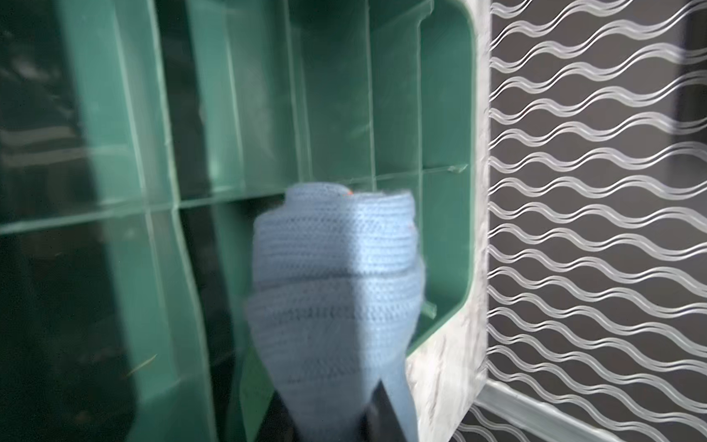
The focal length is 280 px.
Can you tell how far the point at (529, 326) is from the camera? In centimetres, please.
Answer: around 58.0 cm
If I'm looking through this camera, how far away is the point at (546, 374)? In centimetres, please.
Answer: around 57.9 cm
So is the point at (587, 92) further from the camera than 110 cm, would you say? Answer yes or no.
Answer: no
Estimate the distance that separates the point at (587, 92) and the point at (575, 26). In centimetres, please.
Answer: around 9.4 cm
